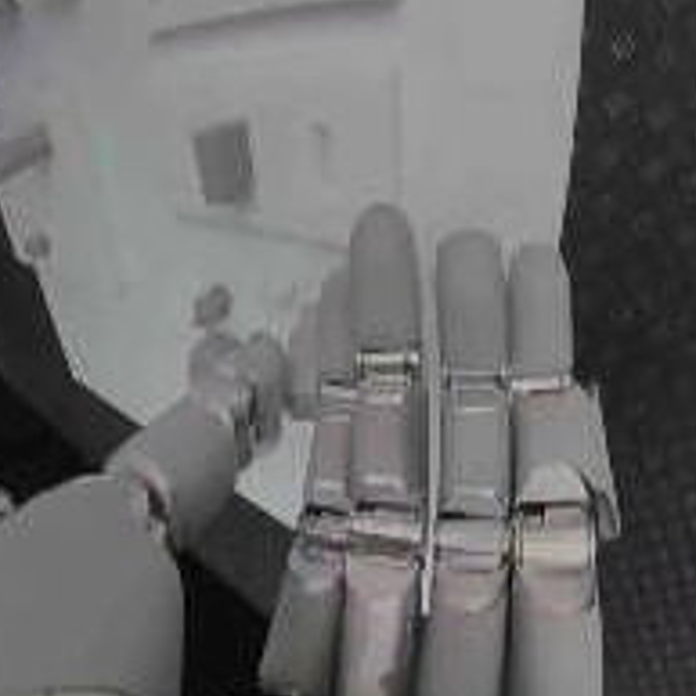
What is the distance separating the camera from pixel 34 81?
236 mm

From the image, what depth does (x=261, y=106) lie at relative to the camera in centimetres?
17.0

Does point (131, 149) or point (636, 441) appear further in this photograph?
point (131, 149)

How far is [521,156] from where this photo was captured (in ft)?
0.444

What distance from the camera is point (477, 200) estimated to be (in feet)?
0.485

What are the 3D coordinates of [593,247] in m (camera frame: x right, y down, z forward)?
(0.073, -0.025, 0.138)

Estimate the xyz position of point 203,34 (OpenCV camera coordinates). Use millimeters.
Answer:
(-50, -97, 169)

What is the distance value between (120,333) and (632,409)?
295mm

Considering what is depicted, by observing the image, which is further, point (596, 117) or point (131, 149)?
point (131, 149)

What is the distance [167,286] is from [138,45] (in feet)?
0.342

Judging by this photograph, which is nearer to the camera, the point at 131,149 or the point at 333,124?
the point at 333,124

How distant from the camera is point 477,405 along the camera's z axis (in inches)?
3.97

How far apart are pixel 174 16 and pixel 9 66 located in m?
0.172

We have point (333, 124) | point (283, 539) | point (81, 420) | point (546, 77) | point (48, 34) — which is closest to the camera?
point (546, 77)

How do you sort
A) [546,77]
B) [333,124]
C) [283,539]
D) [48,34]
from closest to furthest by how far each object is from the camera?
1. [546,77]
2. [333,124]
3. [48,34]
4. [283,539]

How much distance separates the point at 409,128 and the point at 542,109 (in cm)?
4.1

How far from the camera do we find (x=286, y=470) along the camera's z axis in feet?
0.858

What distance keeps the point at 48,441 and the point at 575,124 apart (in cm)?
115.0

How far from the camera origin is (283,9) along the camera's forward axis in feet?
0.495

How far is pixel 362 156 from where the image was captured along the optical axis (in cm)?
15.8

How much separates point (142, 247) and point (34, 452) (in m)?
0.955

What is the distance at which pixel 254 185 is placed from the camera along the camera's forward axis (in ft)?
0.607

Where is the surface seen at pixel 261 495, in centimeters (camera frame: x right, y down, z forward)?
(-5.2, 7.3, 29.2)
